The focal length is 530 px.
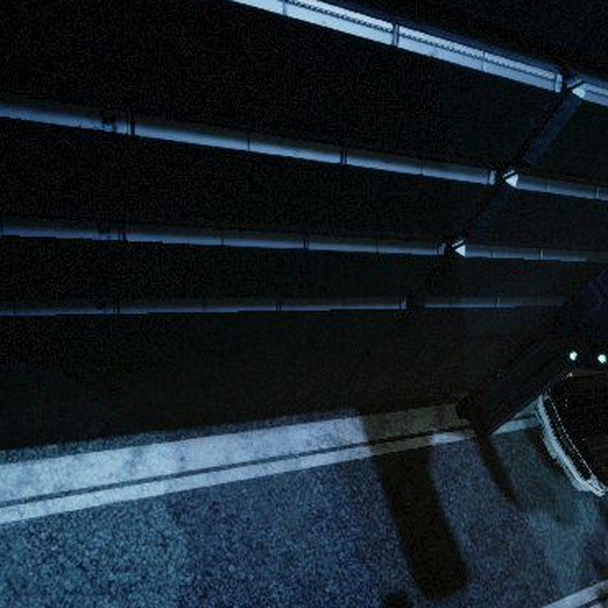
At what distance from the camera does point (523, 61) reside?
388 cm

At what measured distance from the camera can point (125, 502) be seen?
681 centimetres

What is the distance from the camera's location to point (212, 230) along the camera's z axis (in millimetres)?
4483

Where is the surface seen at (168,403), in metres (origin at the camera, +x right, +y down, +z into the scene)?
(-1.67, 1.28, 6.90)

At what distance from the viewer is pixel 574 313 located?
6.84m

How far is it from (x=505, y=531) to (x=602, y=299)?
4108mm

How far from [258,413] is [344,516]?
1.95 m

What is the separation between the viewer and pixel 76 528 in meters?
6.49

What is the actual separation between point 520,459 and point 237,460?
5087mm

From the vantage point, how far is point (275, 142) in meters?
3.90

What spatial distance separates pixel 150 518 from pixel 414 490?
3864 millimetres

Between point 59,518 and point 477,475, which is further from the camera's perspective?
point 477,475

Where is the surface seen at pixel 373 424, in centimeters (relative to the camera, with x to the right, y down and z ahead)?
(119, 202, 857)

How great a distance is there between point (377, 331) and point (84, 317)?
315cm

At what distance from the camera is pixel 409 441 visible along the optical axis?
337 inches

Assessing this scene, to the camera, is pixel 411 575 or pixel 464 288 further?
pixel 411 575

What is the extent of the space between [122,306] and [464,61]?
11.3ft

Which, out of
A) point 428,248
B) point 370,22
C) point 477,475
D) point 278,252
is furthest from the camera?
point 477,475

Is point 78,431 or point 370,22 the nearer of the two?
point 370,22

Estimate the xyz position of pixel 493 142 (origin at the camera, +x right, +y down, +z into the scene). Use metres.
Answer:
(1.60, -1.35, 4.29)

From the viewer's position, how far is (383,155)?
13.9 ft

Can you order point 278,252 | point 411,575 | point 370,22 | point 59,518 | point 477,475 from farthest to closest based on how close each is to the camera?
point 477,475 → point 411,575 → point 59,518 → point 278,252 → point 370,22

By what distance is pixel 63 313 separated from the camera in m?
4.75
